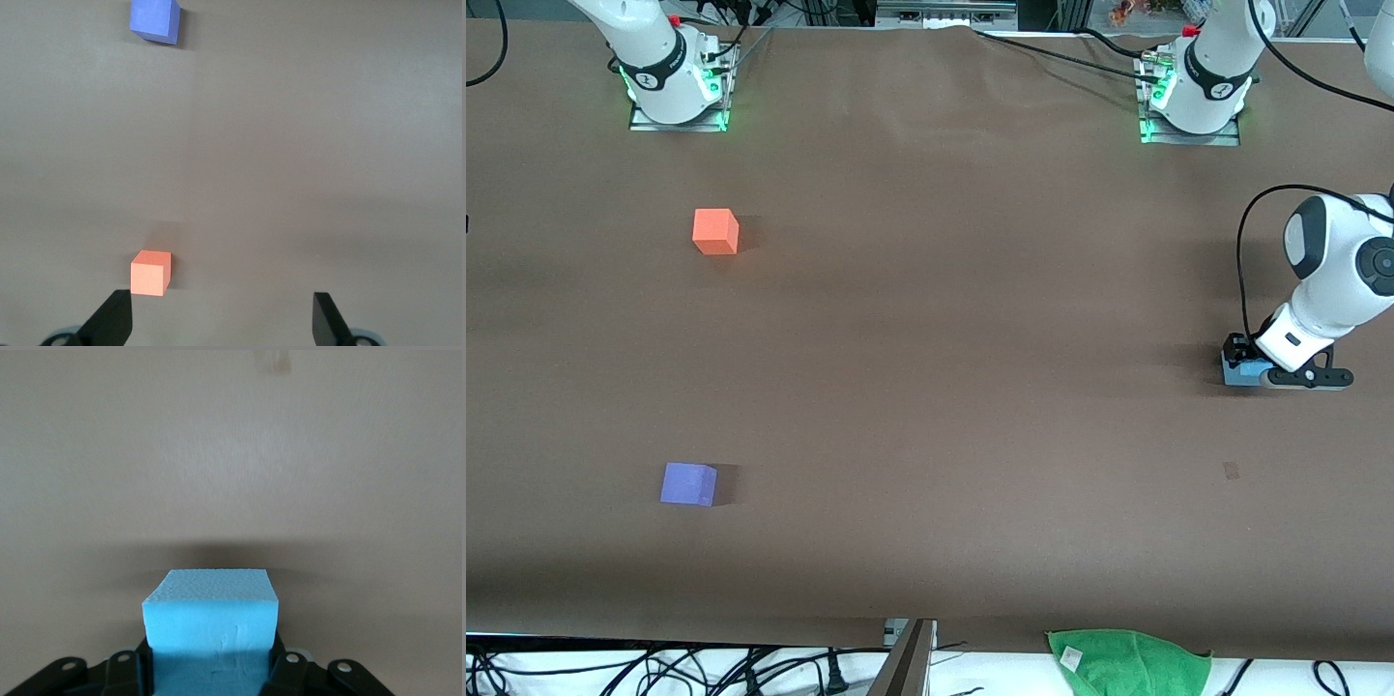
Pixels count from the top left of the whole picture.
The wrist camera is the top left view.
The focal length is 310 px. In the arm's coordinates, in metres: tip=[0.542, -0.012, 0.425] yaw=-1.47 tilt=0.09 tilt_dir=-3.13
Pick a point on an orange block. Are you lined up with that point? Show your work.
Orange block: pixel (152, 273)
Going straight down, the gripper lands at: (239, 170)
Offset right in the picture ≈ -0.161 m
Offset up in the picture ≈ -0.181 m
Picture right, in the arm's axes = (cos(yaw), sin(yaw)) = (cos(-1.47), sin(-1.47)) = (0.101, -0.995)
Picture up, in the arm's axes = (-sin(yaw), cos(yaw)) = (0.995, 0.101)
Move = offset right · picture right + offset up · picture up = -0.161 · (0.101, -0.995) + (-0.181) · (0.995, 0.101) = (-0.196, 0.142) m
Target = tip + move = (0.542, -0.012) + (-0.196, 0.142) = (0.346, 0.130) m
Length of the move = √((-0.196)² + 0.142²) = 0.242 m
Lined up (within 0.02 m)? 0.242 ≥ 0.02, so no
